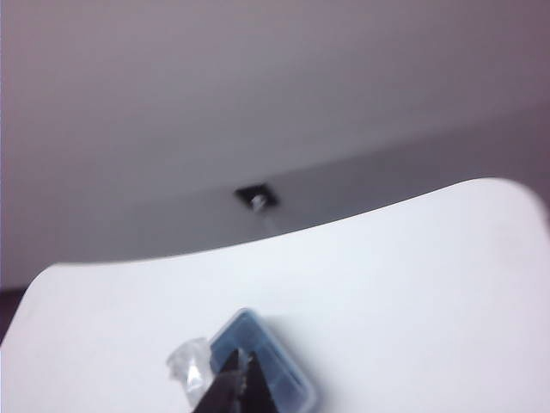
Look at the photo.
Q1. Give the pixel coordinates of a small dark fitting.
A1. x=259, y=200

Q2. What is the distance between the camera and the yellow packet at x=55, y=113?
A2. I don't see the yellow packet anywhere in the frame.

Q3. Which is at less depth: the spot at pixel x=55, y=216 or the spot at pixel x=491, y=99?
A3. the spot at pixel x=491, y=99

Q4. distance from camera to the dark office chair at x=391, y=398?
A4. This photo doesn't show any dark office chair.

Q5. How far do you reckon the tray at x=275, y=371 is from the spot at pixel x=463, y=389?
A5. around 149 mm

